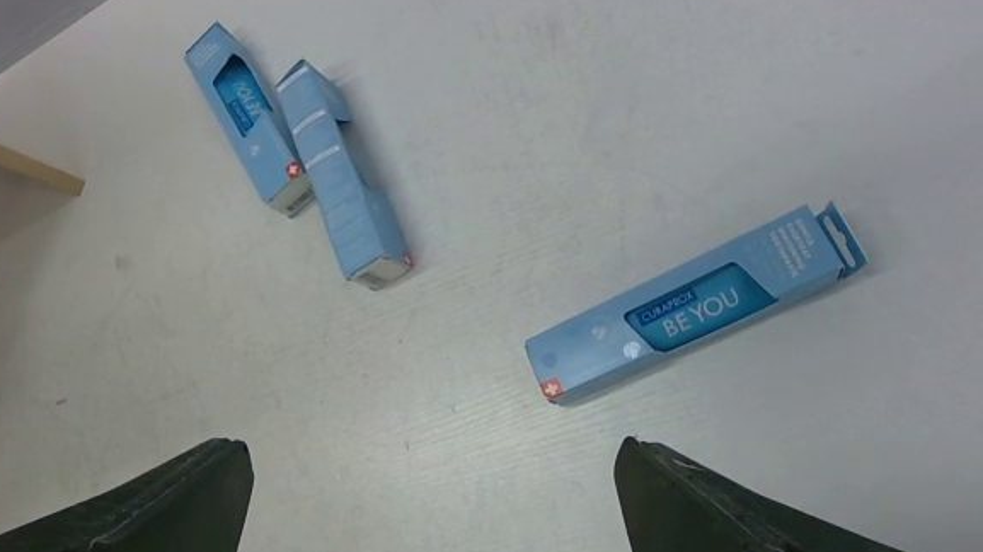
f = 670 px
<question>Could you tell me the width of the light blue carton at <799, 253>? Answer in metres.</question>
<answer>approximately 0.040 m</answer>
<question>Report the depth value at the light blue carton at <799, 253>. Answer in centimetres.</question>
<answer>approximately 32.2 cm</answer>
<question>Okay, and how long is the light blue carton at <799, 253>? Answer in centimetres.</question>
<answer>approximately 16.9 cm</answer>
